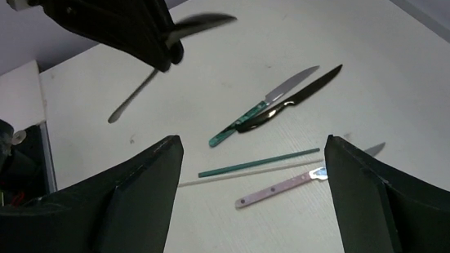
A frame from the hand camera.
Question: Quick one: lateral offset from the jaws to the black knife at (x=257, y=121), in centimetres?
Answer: right by 0.7 centimeters

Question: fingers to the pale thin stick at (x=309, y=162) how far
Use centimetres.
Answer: 34.4 centimeters

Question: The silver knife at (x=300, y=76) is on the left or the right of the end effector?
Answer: right

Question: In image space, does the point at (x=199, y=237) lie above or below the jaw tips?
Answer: below

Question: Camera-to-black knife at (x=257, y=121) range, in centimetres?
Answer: 52.4 centimeters

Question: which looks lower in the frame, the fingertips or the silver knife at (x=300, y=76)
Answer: the fingertips

